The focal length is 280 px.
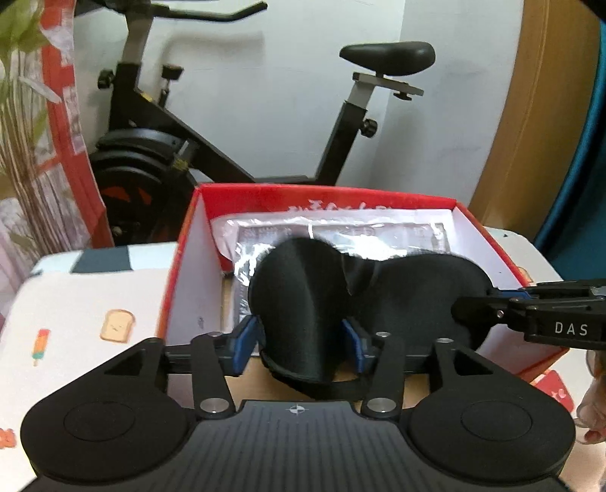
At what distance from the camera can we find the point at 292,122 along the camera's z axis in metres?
0.914

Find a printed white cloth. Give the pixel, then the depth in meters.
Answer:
[95,303], 0.283 meters

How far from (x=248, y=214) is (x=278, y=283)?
0.480ft

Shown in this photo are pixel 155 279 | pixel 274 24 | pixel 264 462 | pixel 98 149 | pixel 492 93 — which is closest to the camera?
pixel 264 462

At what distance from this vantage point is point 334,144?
713mm

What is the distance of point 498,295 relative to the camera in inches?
6.58

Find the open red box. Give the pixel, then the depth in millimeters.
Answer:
[325,189], 284 millimeters

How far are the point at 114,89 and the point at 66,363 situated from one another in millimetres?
605

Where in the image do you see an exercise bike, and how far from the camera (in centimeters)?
[197,144], 64.1 centimeters

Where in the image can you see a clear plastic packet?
[341,230]

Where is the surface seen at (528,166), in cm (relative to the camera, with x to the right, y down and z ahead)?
(51.8, -19.9, 45.8)

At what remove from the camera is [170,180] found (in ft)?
2.143

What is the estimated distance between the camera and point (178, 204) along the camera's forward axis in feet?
2.320

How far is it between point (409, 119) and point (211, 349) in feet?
3.110

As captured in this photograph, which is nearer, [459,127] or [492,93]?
[492,93]

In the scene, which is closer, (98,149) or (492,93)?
(492,93)

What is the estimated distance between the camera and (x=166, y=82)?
52.5cm

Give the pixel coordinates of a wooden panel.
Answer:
(530, 114)

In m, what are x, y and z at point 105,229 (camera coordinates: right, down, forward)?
(-0.463, -0.059, 0.564)

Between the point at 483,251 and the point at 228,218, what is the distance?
275 mm

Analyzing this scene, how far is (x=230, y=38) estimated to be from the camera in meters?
0.681

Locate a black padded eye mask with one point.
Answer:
(303, 287)

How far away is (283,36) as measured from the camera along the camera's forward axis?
0.710 m
